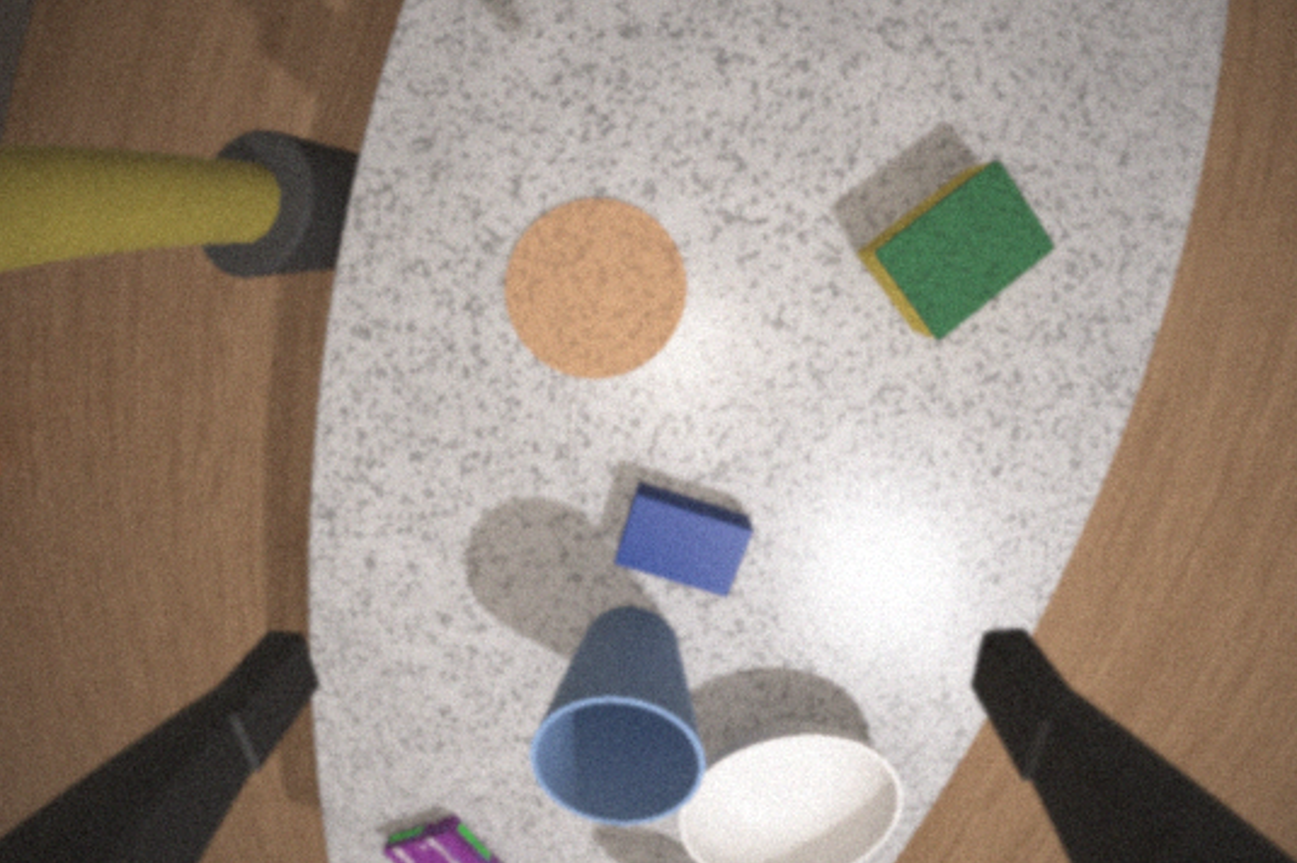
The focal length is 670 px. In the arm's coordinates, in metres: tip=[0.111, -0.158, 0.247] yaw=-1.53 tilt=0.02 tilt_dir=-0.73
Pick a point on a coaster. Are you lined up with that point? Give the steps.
Coaster: pixel (595, 289)
Spot straight below the gripper: (666, 371)
Offset right in the image ~ -0.037 m
Offset up in the image ~ 0.047 m
Image right, in the arm's axes = (cos(yaw), sin(yaw)) = (cos(-1.53), sin(-1.53)) = (0.041, -0.999)
Image up, in the arm's axes = (-sin(yaw), cos(yaw)) = (0.999, 0.041)
Move = offset right * image right + offset up * image up = -0.037 * (0.041, -0.999) + 0.047 * (0.999, 0.041) = (0.045, 0.039) m
Target = tip + move = (0.111, -0.158) + (0.045, 0.039) = (0.156, -0.119) m
Distance to move = sqrt(0.045**2 + 0.039**2) = 0.060 m
Lined up (within 0.02 m)? 0.060 >= 0.02, so no
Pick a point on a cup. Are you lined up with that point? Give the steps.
Cup: pixel (621, 740)
Spot straight below the gripper: (666, 371)
Offset right in the image ~ -0.033 m
Offset up in the image ~ -0.211 m
Image right, in the arm's axes = (cos(yaw), sin(yaw)) = (cos(-1.53), sin(-1.53)) = (0.041, -0.999)
Image up, in the arm's axes = (-sin(yaw), cos(yaw)) = (0.999, 0.041)
Move = offset right * image right + offset up * image up = -0.033 * (0.041, -0.999) + (-0.211) * (0.999, 0.041) = (-0.212, 0.024) m
Target = tip + move = (0.111, -0.158) + (-0.212, 0.024) = (-0.101, -0.134) m
Distance to move = sqrt((-0.212)**2 + 0.024**2) = 0.213 m
Lined up (within 0.02 m)? 0.213 >= 0.02, so no
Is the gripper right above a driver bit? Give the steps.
Driver bit: pixel (573, 442)
Spot straight below the gripper: (666, 371)
Offset right in the image ~ -0.054 m
Offset up in the image ~ -0.039 m
Image right, in the arm's axes = (cos(yaw), sin(yaw)) = (cos(-1.53), sin(-1.53)) = (0.041, -0.999)
Image up, in the arm's axes = (-sin(yaw), cos(yaw)) = (0.999, 0.041)
Move = offset right * image right + offset up * image up = -0.054 * (0.041, -0.999) + (-0.039) * (0.999, 0.041) = (-0.041, 0.052) m
Target = tip + move = (0.111, -0.158) + (-0.041, 0.052) = (0.070, -0.106) m
Distance to move = sqrt((-0.041)**2 + 0.052**2) = 0.066 m
Lined up (within 0.02 m)? 0.066 >= 0.02, so no
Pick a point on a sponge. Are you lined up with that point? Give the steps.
Sponge: pixel (956, 250)
Spot straight below the gripper: (666, 371)
Offset right in the image ~ 0.147 m
Offset up in the image ~ 0.070 m
Image right, in the arm's axes = (cos(yaw), sin(yaw)) = (cos(-1.53), sin(-1.53)) = (0.041, -0.999)
Image up, in the arm's axes = (-sin(yaw), cos(yaw)) = (0.999, 0.041)
Move = offset right * image right + offset up * image up = 0.147 * (0.041, -0.999) + 0.070 * (0.999, 0.041) = (0.076, -0.144) m
Target = tip + move = (0.111, -0.158) + (0.076, -0.144) = (0.187, -0.302) m
Distance to move = sqrt(0.076**2 + (-0.144)**2) = 0.163 m
Lined up (within 0.02 m)? 0.163 >= 0.02, so no
